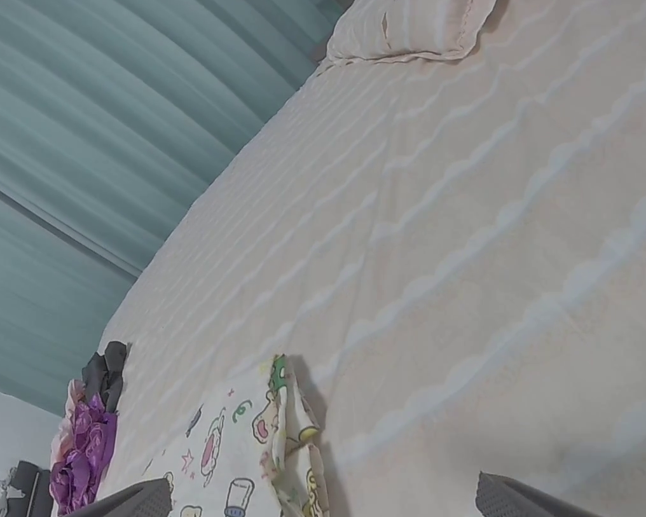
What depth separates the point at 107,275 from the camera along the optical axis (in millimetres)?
1618

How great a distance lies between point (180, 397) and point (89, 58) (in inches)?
60.72

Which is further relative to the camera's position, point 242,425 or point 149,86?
point 149,86

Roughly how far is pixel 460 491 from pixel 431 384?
2.54 inches

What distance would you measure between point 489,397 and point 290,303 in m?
0.226

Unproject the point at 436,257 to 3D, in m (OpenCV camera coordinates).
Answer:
(0.084, -0.002, 0.239)

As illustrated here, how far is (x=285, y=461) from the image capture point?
0.190 m

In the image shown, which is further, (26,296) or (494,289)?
(26,296)

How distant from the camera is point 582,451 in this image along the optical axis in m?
0.106

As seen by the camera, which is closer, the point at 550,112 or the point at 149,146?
the point at 550,112

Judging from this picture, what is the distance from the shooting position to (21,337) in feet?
5.193

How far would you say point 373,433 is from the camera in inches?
7.29

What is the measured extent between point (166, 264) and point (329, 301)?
2.994ft

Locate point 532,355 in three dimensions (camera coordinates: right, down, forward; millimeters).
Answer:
(111, 47, 151)

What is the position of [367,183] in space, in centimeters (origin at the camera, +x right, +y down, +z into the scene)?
(5.0, -8.6, 37.7)

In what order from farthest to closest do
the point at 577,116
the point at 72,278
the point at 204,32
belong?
the point at 72,278, the point at 204,32, the point at 577,116

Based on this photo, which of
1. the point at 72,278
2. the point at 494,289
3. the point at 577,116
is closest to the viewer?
the point at 494,289

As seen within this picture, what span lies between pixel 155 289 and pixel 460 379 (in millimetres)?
986

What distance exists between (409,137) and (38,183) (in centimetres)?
176.0

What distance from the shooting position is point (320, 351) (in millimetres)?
265

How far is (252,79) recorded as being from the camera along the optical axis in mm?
1420

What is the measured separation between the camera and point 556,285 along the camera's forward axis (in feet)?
0.538

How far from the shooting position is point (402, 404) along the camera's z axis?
0.185 m
